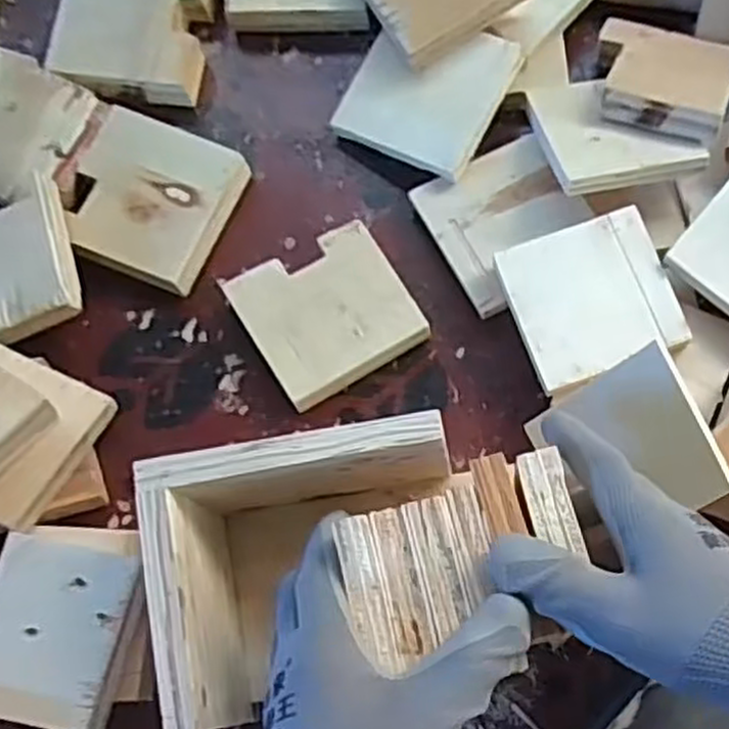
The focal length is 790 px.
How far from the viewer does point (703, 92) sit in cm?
47.4

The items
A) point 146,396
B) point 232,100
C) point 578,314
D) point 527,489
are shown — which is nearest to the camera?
point 527,489

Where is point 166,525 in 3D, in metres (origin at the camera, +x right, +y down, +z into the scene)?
(-0.086, 0.076, 0.380)

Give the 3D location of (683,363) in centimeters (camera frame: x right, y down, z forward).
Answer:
(18.8, -0.2, 44.4)

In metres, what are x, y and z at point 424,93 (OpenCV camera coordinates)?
(0.044, -0.159, 0.523)

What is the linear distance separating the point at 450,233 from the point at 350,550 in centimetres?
22.5

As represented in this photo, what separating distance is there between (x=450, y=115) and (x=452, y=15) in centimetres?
5.4

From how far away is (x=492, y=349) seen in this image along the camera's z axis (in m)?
0.485

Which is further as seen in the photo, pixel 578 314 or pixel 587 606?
pixel 578 314

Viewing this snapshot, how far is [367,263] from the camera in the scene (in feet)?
1.623

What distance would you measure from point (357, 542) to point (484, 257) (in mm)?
212

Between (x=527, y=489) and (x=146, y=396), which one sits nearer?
(x=527, y=489)

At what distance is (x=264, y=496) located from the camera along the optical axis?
17.17 inches

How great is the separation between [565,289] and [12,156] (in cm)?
33.0

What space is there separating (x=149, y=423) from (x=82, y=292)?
0.271 feet

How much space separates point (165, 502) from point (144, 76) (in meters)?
0.299

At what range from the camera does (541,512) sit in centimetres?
34.3

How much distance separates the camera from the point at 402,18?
518 millimetres

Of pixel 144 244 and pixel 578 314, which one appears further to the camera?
pixel 144 244

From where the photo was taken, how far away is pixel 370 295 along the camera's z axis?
1.598 feet

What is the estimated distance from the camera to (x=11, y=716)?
1.338 ft

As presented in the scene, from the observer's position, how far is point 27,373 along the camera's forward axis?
474 mm

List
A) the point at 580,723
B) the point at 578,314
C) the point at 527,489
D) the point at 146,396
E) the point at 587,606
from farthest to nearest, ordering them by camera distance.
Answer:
the point at 146,396, the point at 578,314, the point at 580,723, the point at 527,489, the point at 587,606
